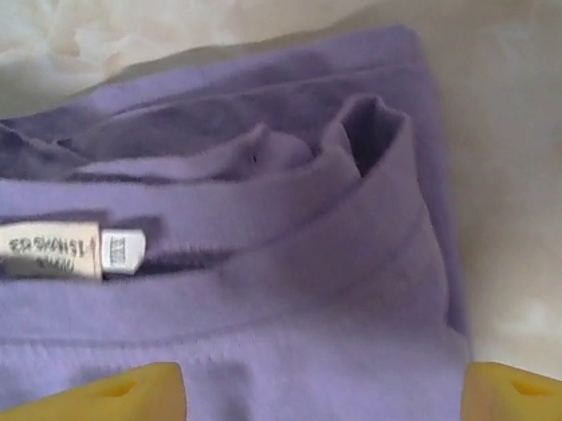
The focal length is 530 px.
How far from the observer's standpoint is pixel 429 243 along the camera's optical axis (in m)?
0.127

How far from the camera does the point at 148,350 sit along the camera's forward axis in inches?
5.32

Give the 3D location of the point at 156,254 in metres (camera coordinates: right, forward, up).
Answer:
(-0.030, 0.133, -0.011)

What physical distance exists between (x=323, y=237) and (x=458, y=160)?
0.050m

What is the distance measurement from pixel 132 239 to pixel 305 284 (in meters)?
0.045

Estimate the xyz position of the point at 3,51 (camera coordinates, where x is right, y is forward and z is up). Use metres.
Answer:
(-0.107, 0.208, 0.061)

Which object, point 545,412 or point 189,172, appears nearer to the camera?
point 545,412

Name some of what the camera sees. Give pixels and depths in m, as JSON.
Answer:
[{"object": "neck label", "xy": [65, 252], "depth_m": 0.143}]

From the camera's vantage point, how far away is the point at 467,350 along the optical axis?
131 mm

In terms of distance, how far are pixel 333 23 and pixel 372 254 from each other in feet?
0.244

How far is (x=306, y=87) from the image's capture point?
15.2cm

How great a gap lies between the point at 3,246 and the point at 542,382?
13.9cm

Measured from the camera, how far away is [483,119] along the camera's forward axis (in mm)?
140

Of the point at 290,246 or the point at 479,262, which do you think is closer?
the point at 290,246

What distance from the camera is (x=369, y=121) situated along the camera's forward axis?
13.7 centimetres

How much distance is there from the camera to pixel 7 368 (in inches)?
5.81

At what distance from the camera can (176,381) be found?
0.092m
